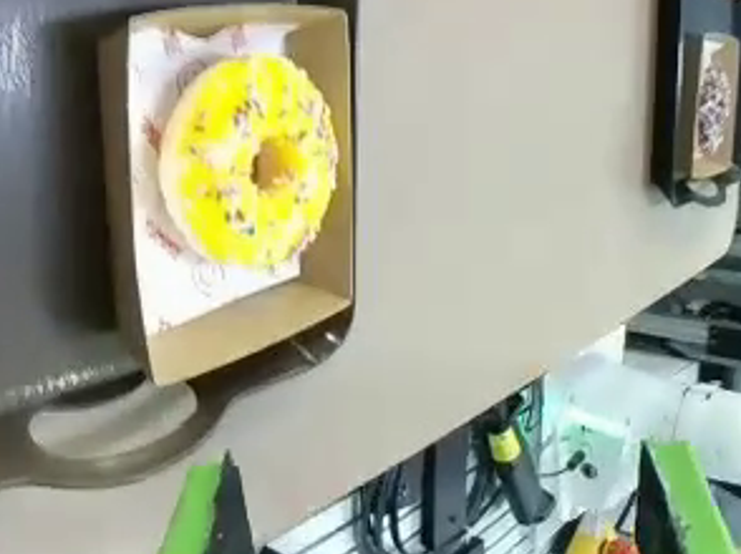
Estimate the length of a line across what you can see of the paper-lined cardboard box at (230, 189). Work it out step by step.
True size ≈ 15.1 cm
Opposite edges: (221, 5), (239, 358)
Size in pixels = √((239 - 221)² + (358 - 5)²) = 353 px
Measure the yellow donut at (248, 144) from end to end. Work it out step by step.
True size ≈ 8.8 cm
Opposite edges: (248, 56), (248, 265)
Size in pixels = 265 - 56 = 209 px
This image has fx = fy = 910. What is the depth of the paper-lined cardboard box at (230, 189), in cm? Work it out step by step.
Distance = focal length × true size / size in pixels = 910 × 15.1 / 353 = 38.9 cm
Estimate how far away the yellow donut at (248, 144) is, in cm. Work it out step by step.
Distance = focal length × true size / size in pixels = 910 × 8.8 / 209 = 38.3 cm
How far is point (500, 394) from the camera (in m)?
0.66
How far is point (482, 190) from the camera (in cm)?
61.2
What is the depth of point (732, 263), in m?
2.60
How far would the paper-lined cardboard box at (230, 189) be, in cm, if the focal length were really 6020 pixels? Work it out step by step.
Distance = focal length × true size / size in pixels = 6020 × 15.1 / 353 = 257.5 cm
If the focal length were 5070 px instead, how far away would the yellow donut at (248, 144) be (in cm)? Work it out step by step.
Distance = focal length × true size / size in pixels = 5070 × 8.8 / 209 = 213.5 cm
